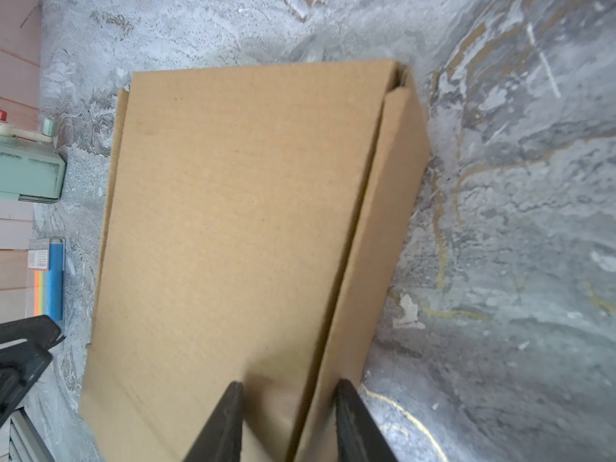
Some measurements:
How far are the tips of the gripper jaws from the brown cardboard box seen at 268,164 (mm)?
~74 millimeters.
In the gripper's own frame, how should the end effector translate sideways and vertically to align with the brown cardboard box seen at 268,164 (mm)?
Left 6 millimeters; up 67 millimeters.
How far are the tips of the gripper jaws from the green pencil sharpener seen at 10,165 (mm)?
~413 millimeters.
